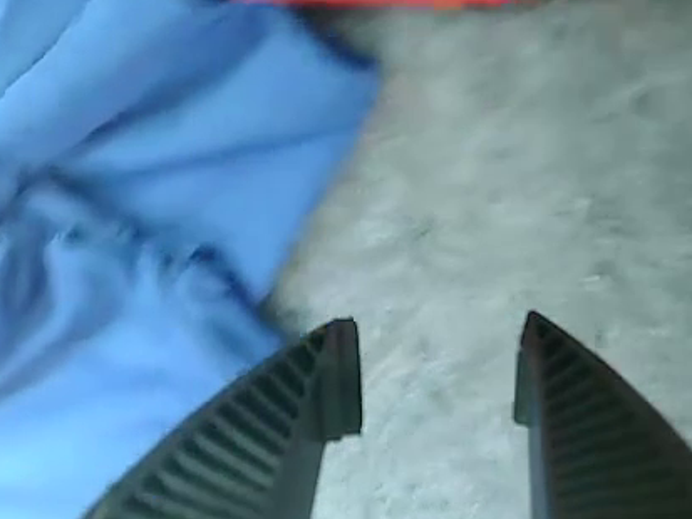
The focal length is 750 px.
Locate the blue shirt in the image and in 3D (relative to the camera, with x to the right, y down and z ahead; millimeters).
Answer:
[54,198], at (-89, -19, 240)

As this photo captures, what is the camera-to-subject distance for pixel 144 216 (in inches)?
9.73

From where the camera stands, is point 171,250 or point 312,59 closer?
point 312,59

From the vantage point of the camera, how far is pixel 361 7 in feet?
0.735

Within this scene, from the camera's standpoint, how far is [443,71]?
22.5 centimetres

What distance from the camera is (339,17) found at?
22.6 cm

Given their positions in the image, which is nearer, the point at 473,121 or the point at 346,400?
the point at 346,400

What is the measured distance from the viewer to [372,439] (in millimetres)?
264

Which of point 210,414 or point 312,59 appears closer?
point 210,414

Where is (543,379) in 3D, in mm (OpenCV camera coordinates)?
(30, 18, 113)

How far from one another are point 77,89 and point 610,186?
159 millimetres

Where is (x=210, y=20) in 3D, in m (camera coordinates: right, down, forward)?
(-0.037, -0.066, 0.209)

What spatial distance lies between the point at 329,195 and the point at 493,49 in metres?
0.068

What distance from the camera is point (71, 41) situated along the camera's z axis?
21.1cm

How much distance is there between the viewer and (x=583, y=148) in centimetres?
22.5

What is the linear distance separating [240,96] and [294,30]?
0.024 metres

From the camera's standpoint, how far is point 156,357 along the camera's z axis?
246 millimetres

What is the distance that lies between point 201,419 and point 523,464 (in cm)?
17.6
